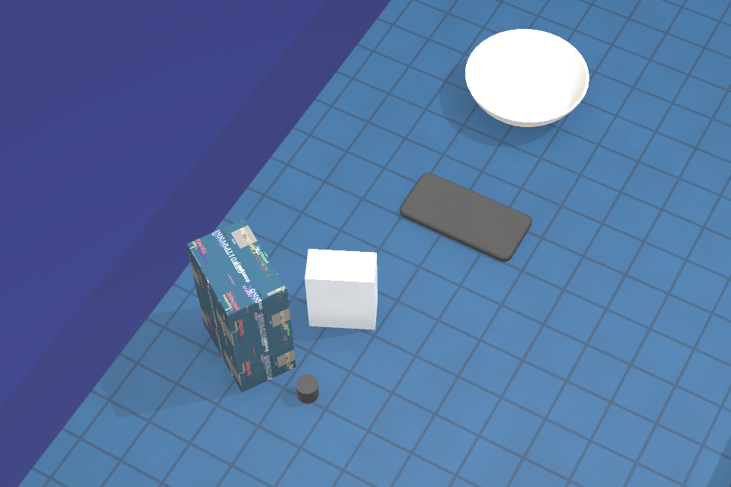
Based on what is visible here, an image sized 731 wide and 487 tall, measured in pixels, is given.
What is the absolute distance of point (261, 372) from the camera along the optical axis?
1465mm

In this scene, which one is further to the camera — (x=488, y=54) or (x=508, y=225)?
(x=488, y=54)

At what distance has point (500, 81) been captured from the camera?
171.1 cm

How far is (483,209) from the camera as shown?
5.242ft

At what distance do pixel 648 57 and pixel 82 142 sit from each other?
44.33 inches

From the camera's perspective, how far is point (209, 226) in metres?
2.36

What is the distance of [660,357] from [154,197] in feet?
3.77

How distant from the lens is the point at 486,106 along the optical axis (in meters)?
1.64

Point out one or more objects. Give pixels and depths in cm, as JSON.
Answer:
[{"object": "box", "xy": [341, 288], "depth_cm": 145.5}, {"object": "cap", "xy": [307, 388], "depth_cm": 145.5}]

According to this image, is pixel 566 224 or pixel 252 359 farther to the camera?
pixel 566 224

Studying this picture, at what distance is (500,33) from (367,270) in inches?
16.32

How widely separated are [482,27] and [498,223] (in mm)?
309

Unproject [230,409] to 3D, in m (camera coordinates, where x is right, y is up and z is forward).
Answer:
(-0.142, -0.174, 1.467)

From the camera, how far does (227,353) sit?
145.4 cm

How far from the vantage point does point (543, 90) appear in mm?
1702

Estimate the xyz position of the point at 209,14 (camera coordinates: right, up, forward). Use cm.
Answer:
(-29.6, 43.4, 264.2)

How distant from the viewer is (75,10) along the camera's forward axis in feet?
8.70
